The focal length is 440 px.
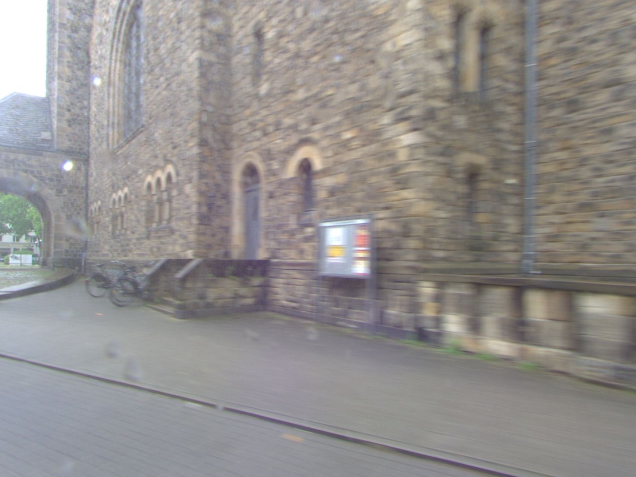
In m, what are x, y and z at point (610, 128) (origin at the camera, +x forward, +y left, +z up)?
(8.00, -5.03, 1.82)

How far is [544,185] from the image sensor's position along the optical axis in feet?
28.8

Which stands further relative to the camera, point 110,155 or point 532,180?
point 110,155

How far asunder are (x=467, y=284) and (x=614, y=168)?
12.5 ft

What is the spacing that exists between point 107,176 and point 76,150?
5.07 metres

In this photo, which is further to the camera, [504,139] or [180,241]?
[180,241]

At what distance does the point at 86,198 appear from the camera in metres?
24.2

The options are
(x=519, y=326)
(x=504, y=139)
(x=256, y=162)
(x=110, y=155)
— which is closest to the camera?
(x=519, y=326)

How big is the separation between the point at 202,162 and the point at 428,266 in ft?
23.6

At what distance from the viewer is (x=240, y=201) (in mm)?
12169

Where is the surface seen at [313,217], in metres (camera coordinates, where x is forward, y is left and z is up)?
(9.50, 0.12, 0.43)

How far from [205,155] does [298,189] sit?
350 cm

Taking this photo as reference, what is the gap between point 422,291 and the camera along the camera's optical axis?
6.88m

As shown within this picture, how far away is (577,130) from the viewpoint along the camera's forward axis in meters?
8.36

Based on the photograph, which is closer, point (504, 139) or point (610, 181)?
point (610, 181)

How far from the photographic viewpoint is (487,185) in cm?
835

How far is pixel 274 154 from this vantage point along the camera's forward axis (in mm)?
10593

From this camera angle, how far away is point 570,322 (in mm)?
5229

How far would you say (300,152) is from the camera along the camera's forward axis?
31.9ft

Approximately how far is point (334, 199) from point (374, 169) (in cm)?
117

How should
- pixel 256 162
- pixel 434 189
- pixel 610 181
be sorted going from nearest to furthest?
pixel 434 189 < pixel 610 181 < pixel 256 162

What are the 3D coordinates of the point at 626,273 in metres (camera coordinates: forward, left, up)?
(7.59, -5.07, -0.56)

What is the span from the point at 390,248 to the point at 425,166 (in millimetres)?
1400
